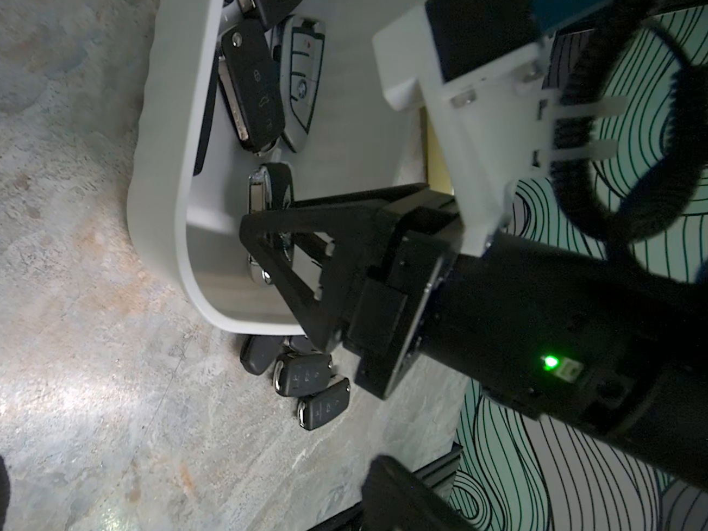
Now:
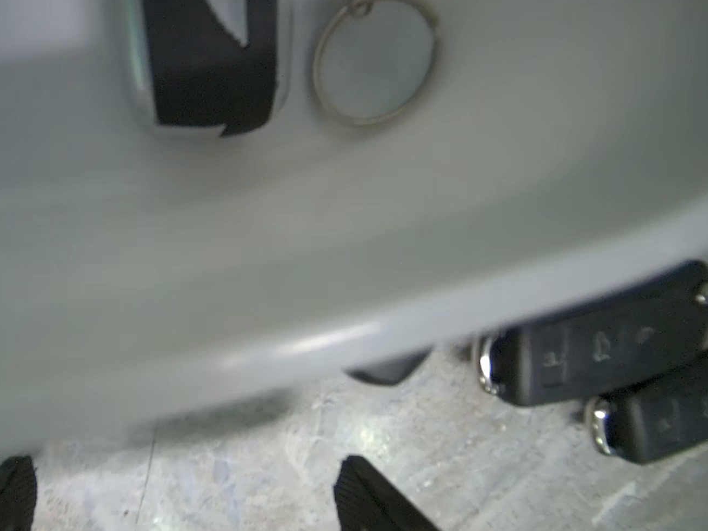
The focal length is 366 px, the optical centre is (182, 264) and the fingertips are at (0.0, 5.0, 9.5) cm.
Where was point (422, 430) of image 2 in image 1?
[251, 407]
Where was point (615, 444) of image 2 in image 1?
[304, 421]
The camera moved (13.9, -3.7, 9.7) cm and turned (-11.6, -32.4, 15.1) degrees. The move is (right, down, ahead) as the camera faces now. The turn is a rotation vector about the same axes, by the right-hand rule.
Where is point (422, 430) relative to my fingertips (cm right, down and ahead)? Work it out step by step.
Same point in image 1: (251, 407)
Lens distortion: small
Corrected for the turn = (251, 407) rotated by (11.6, 32.4, -15.1) degrees = (549, 299)
Parallax in y = 299 - 430 = -131 px
Pixels from centre = 299 - 264 = 35 px
Depth = (focal length × move down - pixels from centre × move ahead) / parallax = (366 × (-3.7) - 35 × 9.7) / (-131) = (-1354.2 - 339.5) / (-131) = -1693.7 / (-131) = 12.9 cm
Right of the camera ≈ 8.5 cm
Down from the camera ≈ 5.5 cm
Offset = (right, down, depth) - fingertips = (8.5, 5.5, 12.9) - (0.0, 5.0, 9.5) = (8.5, 0.5, 3.4) cm
Between the fingers? no
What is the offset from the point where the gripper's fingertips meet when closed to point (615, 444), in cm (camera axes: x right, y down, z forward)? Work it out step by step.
Same point in image 1: (304, 421)
Lens distortion: small, but non-square pixels can throw off triangulation
Depth ≈ 12.2 cm
Right of the camera ≈ 14.5 cm
Down from the camera ≈ 5.6 cm
Offset = (right, down, depth) - fingertips = (14.5, 5.6, 12.2) - (0.0, 5.0, 9.5) = (14.5, 0.6, 2.7) cm
Between the fingers? no
